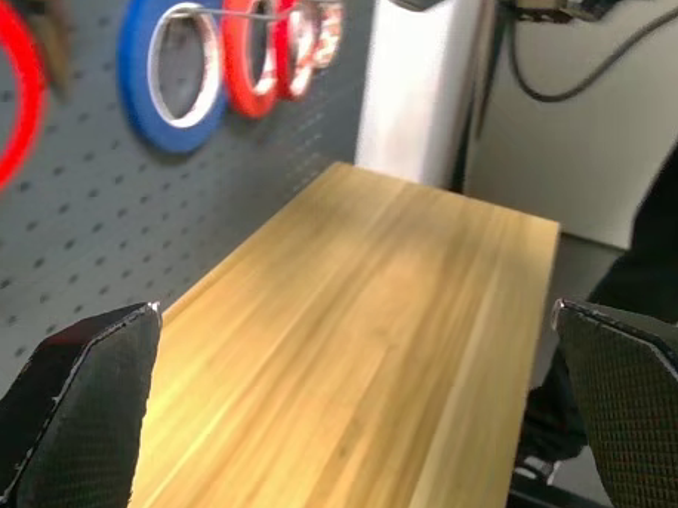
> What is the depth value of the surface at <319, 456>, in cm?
36 centimeters
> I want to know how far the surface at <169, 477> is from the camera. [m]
0.34 meters
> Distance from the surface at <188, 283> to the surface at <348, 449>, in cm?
20 centimeters
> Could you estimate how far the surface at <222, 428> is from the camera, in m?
0.37 meters
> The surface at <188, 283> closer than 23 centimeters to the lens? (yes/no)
No
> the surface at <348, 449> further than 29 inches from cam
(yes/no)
No
